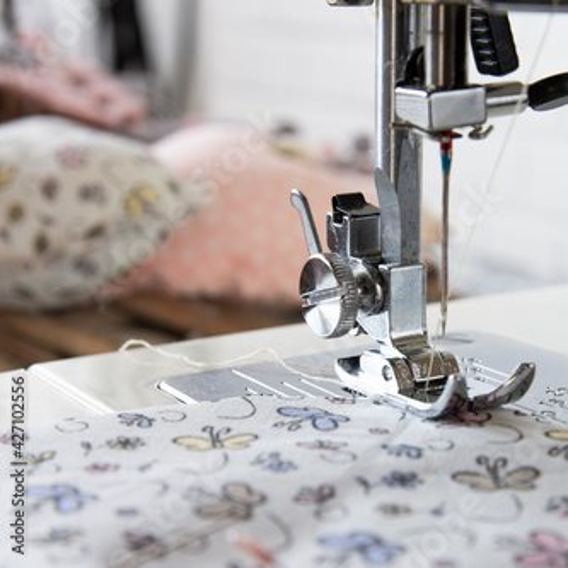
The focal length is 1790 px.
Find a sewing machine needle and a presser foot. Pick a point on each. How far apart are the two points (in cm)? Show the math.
Sewing machine needle: at (446, 229), depth ≈ 25.2 cm
Presser foot: at (427, 386), depth ≈ 26.1 cm
Offset across the image ≈ 2.3 cm
Depth offset = 26.1 − 25.2 = 0.9 cm
Distance = √(offset across the image² + depth offset²) = √(2.3² + 0.9²) = 2.5 cm
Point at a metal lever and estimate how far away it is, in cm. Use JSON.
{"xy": [306, 222], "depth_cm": 26.8}
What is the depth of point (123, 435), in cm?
24.3
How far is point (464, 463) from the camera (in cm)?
23.5
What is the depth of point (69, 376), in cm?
28.5
